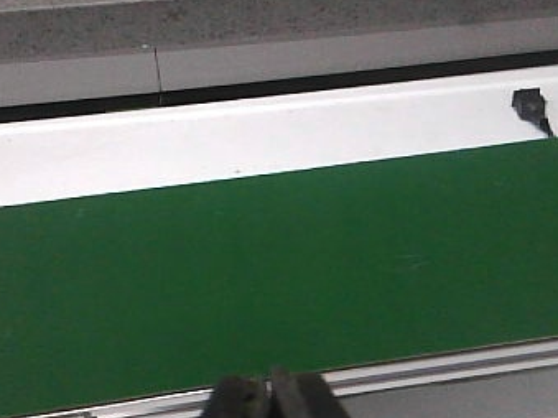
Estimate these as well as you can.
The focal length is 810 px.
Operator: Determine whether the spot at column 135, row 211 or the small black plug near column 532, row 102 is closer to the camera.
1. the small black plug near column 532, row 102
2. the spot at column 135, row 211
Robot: 2
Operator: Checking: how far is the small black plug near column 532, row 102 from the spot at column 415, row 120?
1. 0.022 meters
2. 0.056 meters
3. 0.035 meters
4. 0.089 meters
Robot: 4
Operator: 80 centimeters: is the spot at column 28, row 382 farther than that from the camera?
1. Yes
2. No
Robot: 2
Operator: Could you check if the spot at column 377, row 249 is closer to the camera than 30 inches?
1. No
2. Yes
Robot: 2
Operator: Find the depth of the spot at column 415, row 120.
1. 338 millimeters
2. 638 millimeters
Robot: 2
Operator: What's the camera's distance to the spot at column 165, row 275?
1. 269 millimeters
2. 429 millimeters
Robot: 2
